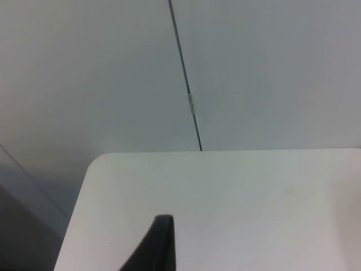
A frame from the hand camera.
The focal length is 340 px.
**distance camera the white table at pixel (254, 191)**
The distance from the camera to the white table at pixel (254, 191) is 56.0 cm.

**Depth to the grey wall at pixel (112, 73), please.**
From the lens, the grey wall at pixel (112, 73) is about 51.3 cm away.

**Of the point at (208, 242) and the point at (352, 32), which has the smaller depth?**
Out of the point at (208, 242) and the point at (352, 32), closest to the camera is the point at (352, 32).

